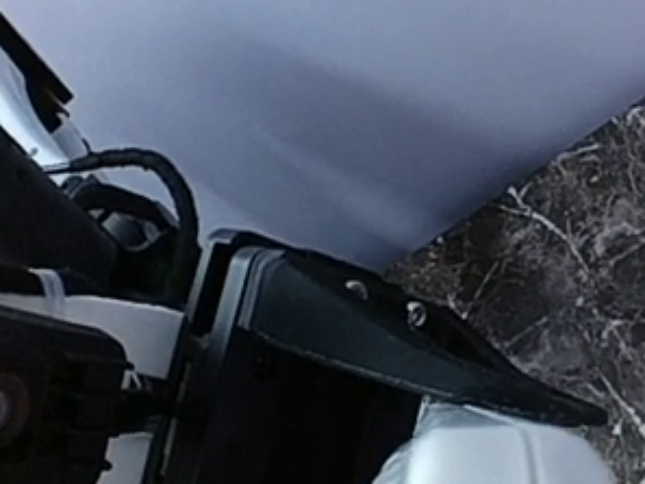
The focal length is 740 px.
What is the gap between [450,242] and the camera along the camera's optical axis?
70.0cm

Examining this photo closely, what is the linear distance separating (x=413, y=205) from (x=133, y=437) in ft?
1.938

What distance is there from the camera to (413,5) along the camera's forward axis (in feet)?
2.105

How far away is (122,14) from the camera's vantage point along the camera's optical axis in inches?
24.54

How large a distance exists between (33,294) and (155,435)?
0.163 ft

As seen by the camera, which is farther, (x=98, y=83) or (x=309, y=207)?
(x=309, y=207)

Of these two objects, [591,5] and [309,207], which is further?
[309,207]

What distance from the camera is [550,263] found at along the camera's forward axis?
59.1cm

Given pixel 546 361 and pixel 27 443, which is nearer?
pixel 27 443

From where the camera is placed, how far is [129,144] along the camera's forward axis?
68.5 centimetres

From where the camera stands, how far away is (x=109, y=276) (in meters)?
0.237

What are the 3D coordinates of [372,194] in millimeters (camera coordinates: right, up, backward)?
(50, 47, -735)

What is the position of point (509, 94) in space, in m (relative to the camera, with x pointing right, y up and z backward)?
(0.180, 0.142, -0.692)

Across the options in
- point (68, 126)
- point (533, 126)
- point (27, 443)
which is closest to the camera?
point (27, 443)

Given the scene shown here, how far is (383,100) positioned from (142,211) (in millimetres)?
414

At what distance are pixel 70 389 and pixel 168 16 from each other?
0.546 metres

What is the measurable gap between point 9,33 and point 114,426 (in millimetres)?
384

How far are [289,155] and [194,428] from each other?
0.549m

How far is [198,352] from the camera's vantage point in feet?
0.594

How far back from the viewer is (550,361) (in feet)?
1.715

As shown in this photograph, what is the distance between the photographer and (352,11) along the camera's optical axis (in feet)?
2.102

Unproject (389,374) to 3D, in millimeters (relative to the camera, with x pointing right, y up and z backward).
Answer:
(13, -27, -149)

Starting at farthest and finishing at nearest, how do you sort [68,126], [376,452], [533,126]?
1. [533,126]
2. [68,126]
3. [376,452]
